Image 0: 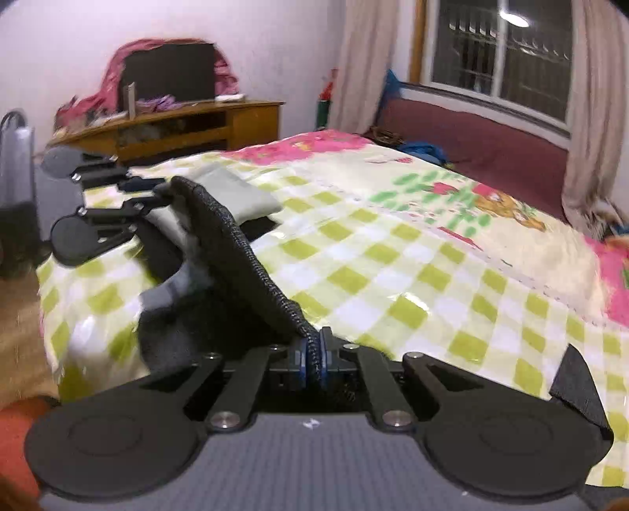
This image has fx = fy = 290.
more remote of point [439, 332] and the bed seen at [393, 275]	The bed seen at [393, 275]
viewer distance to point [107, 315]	331 millimeters
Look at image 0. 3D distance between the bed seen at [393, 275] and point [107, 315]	450 millimeters
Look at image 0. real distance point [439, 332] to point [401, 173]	738 millimeters
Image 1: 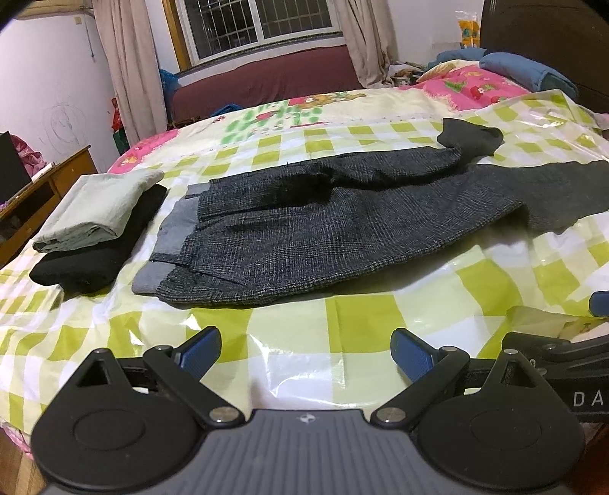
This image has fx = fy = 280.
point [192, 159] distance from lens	647 millimeters
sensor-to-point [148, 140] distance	1211 millimeters
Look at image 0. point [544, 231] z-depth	711 millimeters
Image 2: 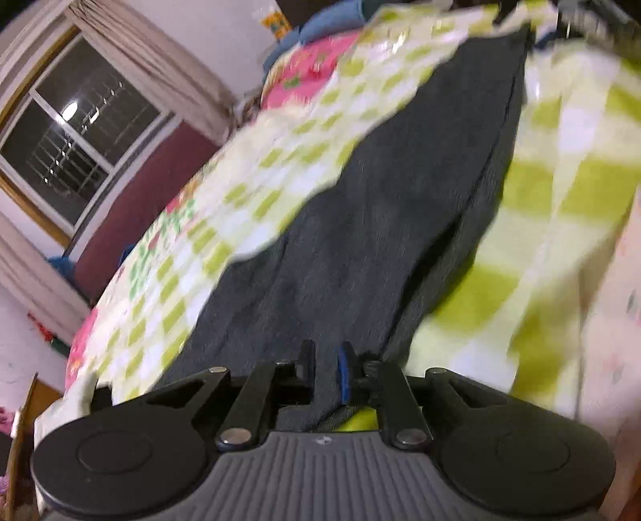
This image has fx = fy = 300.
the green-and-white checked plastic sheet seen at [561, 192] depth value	133 millimeters
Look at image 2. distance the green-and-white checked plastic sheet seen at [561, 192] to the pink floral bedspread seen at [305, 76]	856 millimeters
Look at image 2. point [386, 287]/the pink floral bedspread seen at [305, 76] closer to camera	Point [386, 287]
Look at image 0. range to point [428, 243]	573 millimeters
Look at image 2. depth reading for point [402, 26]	513 millimeters
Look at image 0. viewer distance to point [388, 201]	739 millimeters
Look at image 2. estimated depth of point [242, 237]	395 millimeters
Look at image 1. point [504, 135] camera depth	478 millimeters
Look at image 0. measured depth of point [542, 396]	277 millimeters
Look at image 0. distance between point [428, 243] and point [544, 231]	519 millimeters
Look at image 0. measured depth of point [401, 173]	969 millimeters
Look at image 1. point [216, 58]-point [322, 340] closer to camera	Point [322, 340]
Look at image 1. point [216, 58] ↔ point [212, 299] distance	2597 millimeters
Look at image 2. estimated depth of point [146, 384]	316 millimeters
